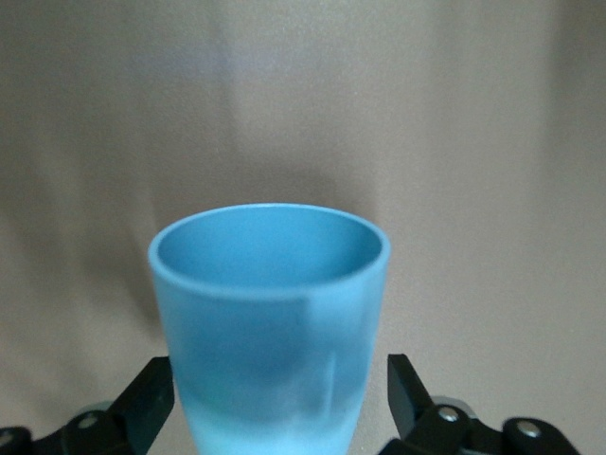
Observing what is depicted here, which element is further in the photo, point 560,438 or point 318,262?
point 318,262

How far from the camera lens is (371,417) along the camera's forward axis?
0.196 meters

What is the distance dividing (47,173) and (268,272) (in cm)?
9.7

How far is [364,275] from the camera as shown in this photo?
14.4 cm

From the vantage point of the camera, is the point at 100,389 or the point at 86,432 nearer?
the point at 86,432

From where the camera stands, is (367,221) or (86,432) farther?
(367,221)

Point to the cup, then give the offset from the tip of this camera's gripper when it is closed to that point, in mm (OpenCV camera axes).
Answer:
(270, 322), offset (1, -34, -61)

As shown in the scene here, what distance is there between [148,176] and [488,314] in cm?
17.7

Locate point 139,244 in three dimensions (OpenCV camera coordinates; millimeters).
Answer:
(-71, 6, 157)

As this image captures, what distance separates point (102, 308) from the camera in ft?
0.527

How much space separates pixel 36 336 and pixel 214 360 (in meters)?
0.105

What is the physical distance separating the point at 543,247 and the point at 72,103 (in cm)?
22.3

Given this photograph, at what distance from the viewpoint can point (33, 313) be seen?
15.7 cm

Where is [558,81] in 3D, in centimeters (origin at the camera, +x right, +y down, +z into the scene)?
(11.6, -6.8, 16.6)

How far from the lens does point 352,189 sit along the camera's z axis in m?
0.165

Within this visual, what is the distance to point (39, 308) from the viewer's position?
0.514 ft

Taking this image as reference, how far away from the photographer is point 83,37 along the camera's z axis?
0.136 m

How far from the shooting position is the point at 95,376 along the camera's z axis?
0.167 metres
